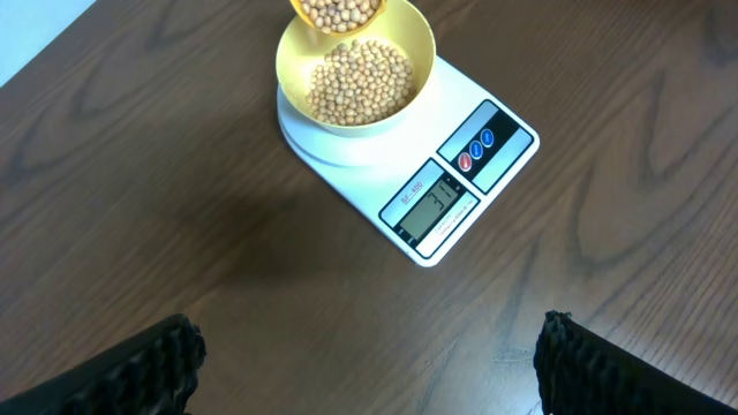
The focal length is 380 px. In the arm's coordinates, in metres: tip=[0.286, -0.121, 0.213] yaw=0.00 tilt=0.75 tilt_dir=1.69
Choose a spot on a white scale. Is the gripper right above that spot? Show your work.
White scale: pixel (421, 174)
Going straight down, the gripper lands at: (399, 326)
Gap right in the picture ~ 0.021 m
Gap up in the picture ~ 0.122 m
Picture right, in the arm's axes = (cos(yaw), sin(yaw)) = (cos(0.00), sin(0.00)) = (1.000, 0.000)
Picture up, in the arm's axes = (-sin(yaw), cos(yaw)) = (0.000, 1.000)
Move = gap right * picture right + gap up * picture up = 0.021 * (1.000, 0.000) + 0.122 * (0.000, 1.000) = (0.021, 0.122) m
New position = tip + move = (0.286, -0.121) + (0.021, 0.122) = (0.307, 0.001) m
Distance to move = sqrt(0.021**2 + 0.122**2) = 0.124 m
Lined up (within 0.02 m)? 0.124 >= 0.02, so no
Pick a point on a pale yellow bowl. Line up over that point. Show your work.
Pale yellow bowl: pixel (400, 29)
Going straight down, the gripper lands at: (399, 326)
Gap right in the picture ~ 0.006 m
Gap up in the picture ~ 0.232 m
Picture right, in the arm's axes = (cos(yaw), sin(yaw)) = (cos(0.00), sin(0.00)) = (1.000, 0.000)
Picture up, in the arm's axes = (-sin(yaw), cos(yaw)) = (0.000, 1.000)
Move = gap right * picture right + gap up * picture up = 0.006 * (1.000, 0.000) + 0.232 * (0.000, 1.000) = (0.006, 0.232) m
New position = tip + move = (0.286, -0.121) + (0.006, 0.232) = (0.292, 0.111) m
Distance to move = sqrt(0.006**2 + 0.232**2) = 0.232 m
Lined up to begin with (within 0.02 m)? 0.232 >= 0.02, so no
